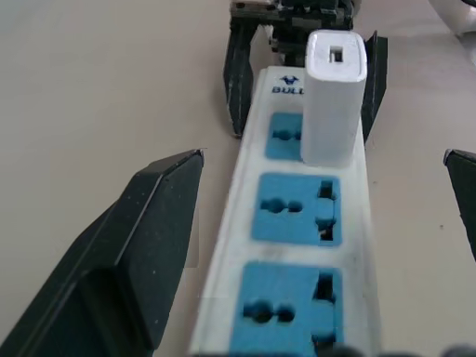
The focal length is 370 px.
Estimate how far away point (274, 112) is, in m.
0.184
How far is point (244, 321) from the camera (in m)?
0.107
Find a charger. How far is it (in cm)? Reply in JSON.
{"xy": [331, 102], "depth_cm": 13.4}
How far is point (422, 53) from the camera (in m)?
0.304
